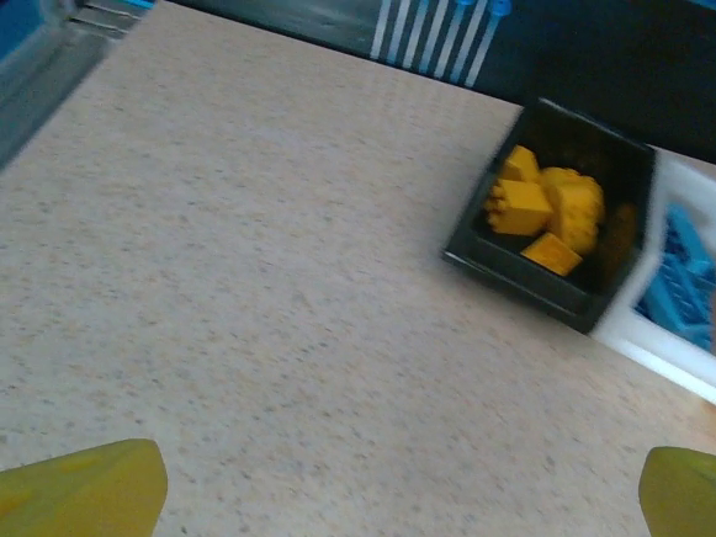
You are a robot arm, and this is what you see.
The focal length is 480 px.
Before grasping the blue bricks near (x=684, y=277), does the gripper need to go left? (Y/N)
N.

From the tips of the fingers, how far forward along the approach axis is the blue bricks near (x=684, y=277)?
10.5 in forward.

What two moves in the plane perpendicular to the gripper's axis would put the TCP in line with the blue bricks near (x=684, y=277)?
8.5 in right, 3.2 in down.

